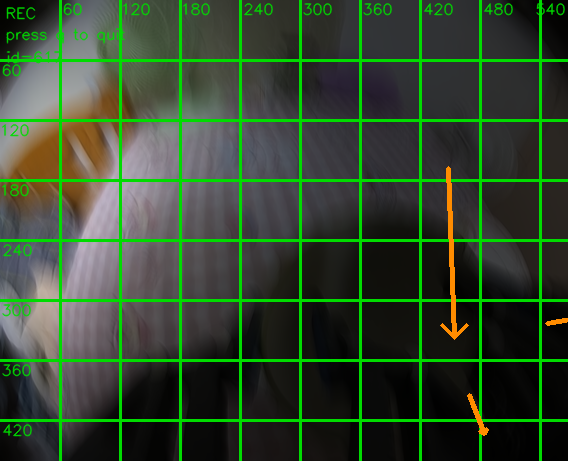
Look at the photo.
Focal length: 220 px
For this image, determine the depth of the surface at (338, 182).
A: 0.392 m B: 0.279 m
B
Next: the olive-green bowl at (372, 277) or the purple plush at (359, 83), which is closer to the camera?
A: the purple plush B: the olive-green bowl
B
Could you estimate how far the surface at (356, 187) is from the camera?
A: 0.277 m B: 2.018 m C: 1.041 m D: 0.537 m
A
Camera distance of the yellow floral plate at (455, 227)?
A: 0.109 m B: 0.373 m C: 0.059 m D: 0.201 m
D
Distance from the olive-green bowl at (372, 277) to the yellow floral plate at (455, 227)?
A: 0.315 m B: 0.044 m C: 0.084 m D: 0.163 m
D
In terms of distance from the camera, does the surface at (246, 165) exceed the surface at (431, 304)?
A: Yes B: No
A
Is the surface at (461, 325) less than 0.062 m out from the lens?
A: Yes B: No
B
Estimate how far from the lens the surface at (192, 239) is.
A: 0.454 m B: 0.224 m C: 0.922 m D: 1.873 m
B
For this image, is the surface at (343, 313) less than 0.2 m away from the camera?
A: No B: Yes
B
